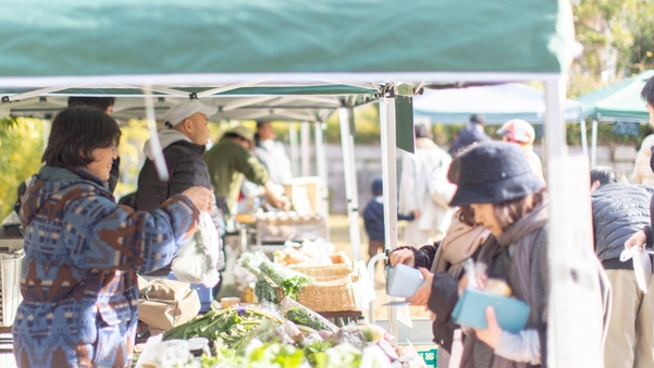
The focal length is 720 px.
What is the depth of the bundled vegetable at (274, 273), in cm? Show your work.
Endpoints: (238, 259), (299, 292)
Physical size ≈ 35.9 cm
Size in pixels = sqrt((299 - 238)^2 + (292 - 259)^2) = 69 px
Depth = focal length * physical size / size in pixels = 720 * 35.9 / 69 = 374.6 cm
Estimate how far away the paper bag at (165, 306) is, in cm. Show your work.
Endpoints: (138, 306), (200, 306)
Physical size ≈ 30.4 cm
Size in pixels = 200 - 138 = 62 px
Depth = focal length * physical size / size in pixels = 720 * 30.4 / 62 = 353.0 cm
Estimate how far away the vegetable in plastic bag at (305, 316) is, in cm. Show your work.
Endpoints: (281, 301), (334, 331)
Physical size ≈ 27.2 cm
Size in pixels = sqrt((334 - 281)^2 + (331 - 301)^2) = 61 px
Depth = focal length * physical size / size in pixels = 720 * 27.2 / 61 = 321.0 cm
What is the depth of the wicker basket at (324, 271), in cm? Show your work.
Endpoints: (293, 269), (347, 256)
Physical size ≈ 30.5 cm
Size in pixels = sqrt((347 - 293)^2 + (269 - 256)^2) = 56 px
Depth = focal length * physical size / size in pixels = 720 * 30.5 / 56 = 392.1 cm
